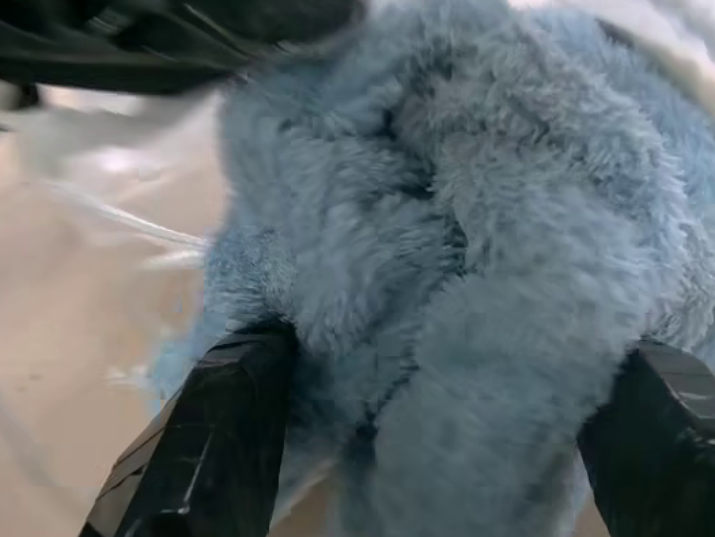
Question: If I'm looking through this camera, how far away is the surface at (x=566, y=427)? A rough figure will do. Don't use digits.
Answer: Seven centimetres

Question: If I'm looking through this camera, how far away is the towel located at (x=458, y=278)? A rough figure will do. Don't use digits.
Answer: Eight centimetres

Question: If I'm looking through this camera, how far away is the surface at (x=529, y=348)? A rough figure will do. Don't use digits.
Answer: Seven centimetres

Question: If I'm looking through this camera, how far away is the surface at (x=350, y=457)? A rough figure will do. Don't use digits.
Answer: Nine centimetres

Question: If I'm looking through this camera, how far away is the surface at (x=672, y=142)? A rough figure will do. Don't use digits.
Answer: Nine centimetres

Question: If I'm looking through this camera, how far away is the surface at (x=664, y=325)? A rough figure will do. Don't use digits.
Answer: Eight centimetres

Question: Not the pixel distance, the real one: how far is the surface at (x=351, y=229) from the surface at (x=672, y=142)? A rough figure will do. Don't use digits.
Answer: Five centimetres

